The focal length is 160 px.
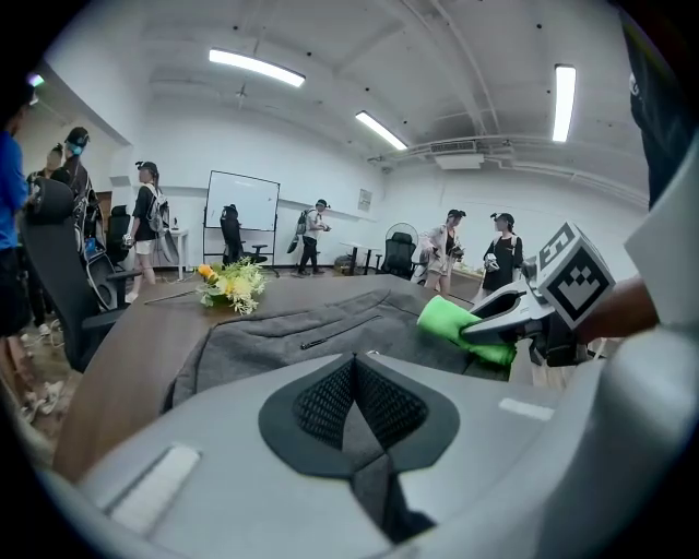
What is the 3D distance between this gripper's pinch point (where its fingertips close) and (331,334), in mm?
166

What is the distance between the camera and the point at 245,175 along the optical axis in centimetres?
234.9

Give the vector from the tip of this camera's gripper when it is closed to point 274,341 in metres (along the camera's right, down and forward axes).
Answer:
(-0.119, 0.043, 0.106)

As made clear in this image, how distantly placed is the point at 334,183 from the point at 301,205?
95.3 centimetres

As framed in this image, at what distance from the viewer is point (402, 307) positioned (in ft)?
1.097

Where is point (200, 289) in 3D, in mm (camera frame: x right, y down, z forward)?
(-368, 37, 317)

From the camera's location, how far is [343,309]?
332 mm

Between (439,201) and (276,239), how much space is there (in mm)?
3699

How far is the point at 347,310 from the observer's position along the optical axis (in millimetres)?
330

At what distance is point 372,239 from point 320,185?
2231mm

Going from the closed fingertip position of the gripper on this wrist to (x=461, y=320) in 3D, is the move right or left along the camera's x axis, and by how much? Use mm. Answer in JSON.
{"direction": "right", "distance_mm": 147}

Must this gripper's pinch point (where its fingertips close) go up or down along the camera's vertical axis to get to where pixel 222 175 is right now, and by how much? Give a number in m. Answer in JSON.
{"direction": "up", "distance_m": 1.595}

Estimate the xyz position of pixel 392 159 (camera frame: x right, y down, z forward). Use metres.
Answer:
(0.992, -2.779, 3.449)

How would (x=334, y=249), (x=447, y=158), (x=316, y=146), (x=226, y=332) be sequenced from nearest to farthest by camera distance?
1. (x=226, y=332)
2. (x=447, y=158)
3. (x=316, y=146)
4. (x=334, y=249)

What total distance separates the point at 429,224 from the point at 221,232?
4.324m

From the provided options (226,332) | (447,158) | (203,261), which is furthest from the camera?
(447,158)

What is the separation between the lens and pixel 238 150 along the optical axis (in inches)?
82.92

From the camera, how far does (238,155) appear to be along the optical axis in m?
2.146

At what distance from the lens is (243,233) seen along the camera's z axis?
2.601 meters

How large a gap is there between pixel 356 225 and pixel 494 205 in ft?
10.663

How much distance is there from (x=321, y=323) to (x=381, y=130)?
10.033 feet

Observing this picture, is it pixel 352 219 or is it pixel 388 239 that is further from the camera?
pixel 352 219

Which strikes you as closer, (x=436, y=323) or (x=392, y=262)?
(x=436, y=323)

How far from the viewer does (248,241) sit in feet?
8.889

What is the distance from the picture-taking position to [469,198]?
2891 millimetres

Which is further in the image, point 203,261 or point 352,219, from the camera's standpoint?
point 352,219

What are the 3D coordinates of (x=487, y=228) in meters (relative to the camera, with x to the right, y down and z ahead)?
(2.727, -0.921, 2.685)
